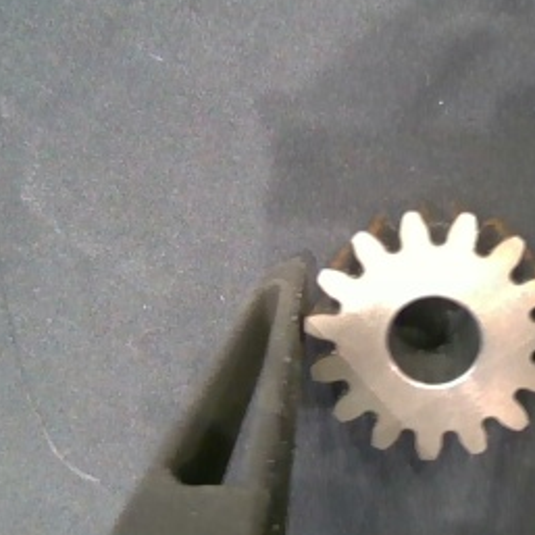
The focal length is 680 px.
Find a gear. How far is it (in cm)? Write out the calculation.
Position in the image: (434, 336)
Edges: (416, 212), (452, 430)
Size in pixels = √((452 − 416)² + (430 − 212)²) = 221 px
Real size ≈ 3.7 cm
Depth = focal length × real size / size in pixels = 680 × 3.7 / 221 = 11.4 cm
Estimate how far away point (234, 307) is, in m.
0.137
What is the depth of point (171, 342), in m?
0.140
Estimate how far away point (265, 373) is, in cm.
9.1
